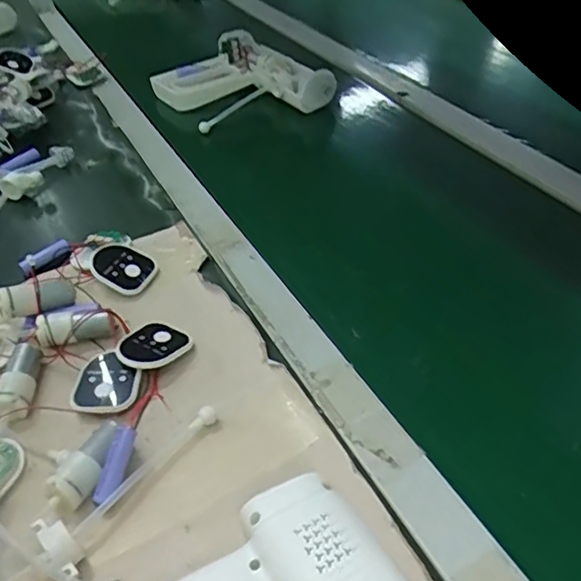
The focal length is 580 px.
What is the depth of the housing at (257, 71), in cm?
81.9
